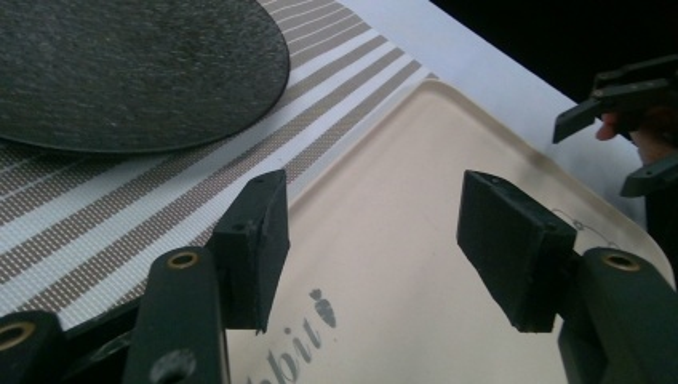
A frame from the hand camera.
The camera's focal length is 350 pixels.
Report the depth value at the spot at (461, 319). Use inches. Roughly 7.8 in.
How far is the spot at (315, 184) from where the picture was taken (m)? Roughly 0.204 m.
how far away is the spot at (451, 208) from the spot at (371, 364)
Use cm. Roughly 12.7 cm.
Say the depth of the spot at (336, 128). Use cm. Roughly 25.6 cm.
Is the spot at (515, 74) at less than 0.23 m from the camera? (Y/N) N.
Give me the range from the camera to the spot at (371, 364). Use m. Roughly 0.165 m.
